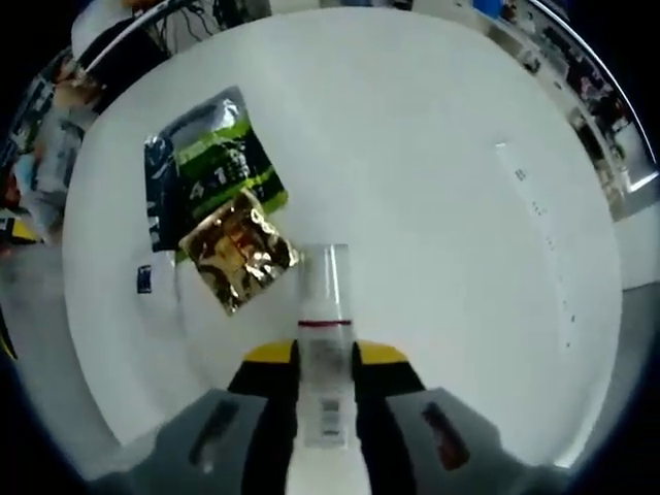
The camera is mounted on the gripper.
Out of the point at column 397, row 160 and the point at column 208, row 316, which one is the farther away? the point at column 397, row 160
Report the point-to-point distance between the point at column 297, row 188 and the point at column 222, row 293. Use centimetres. around 8.7 cm
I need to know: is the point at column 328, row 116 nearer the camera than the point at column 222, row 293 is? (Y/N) N
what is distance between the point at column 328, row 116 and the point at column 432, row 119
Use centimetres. around 10.0 cm
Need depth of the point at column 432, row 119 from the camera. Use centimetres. around 16.2 cm
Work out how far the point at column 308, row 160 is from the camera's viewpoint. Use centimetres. around 14.8 cm
